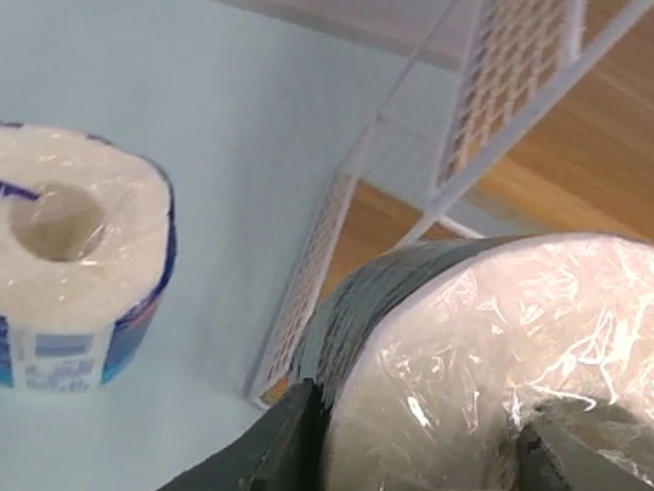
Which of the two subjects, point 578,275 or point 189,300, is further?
point 189,300

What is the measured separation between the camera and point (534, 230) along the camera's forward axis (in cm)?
25.1

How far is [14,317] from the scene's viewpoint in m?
0.305

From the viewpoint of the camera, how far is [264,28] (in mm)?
583

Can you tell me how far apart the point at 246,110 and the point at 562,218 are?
0.337 meters

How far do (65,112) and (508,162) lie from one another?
33.8cm

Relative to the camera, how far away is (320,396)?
13.5 cm

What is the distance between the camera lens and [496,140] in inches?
8.08

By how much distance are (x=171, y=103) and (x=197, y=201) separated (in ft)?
0.262

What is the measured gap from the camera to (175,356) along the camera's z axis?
433 millimetres

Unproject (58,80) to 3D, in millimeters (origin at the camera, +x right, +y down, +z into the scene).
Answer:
(-176, -108, 493)

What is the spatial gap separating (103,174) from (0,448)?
160 millimetres

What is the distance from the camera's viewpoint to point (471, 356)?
0.117m

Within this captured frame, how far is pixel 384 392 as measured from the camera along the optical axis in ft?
0.378

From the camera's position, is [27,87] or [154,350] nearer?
[154,350]

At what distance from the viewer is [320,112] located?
565 mm

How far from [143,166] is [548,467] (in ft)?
0.984

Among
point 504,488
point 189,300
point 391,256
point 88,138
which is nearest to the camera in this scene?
point 504,488

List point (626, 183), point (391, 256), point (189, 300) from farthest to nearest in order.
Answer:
point (189, 300), point (626, 183), point (391, 256)

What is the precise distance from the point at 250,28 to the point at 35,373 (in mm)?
333

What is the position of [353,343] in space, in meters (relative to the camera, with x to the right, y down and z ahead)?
(0.005, 0.019, 0.127)

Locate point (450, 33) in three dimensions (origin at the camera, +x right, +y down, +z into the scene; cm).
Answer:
(11.5, -19.3, 63.3)

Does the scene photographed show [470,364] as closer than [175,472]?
Yes
